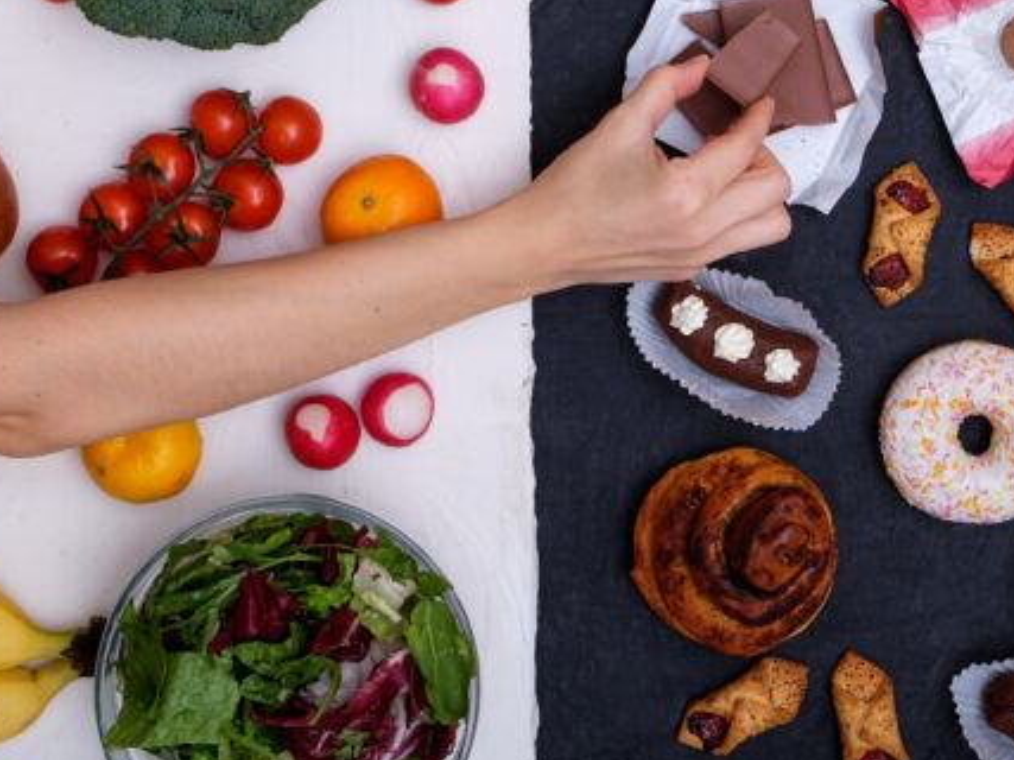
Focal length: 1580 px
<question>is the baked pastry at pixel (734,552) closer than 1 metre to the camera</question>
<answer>Yes.</answer>
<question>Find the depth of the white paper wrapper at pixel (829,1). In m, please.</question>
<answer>It's about 0.723 metres away.</answer>
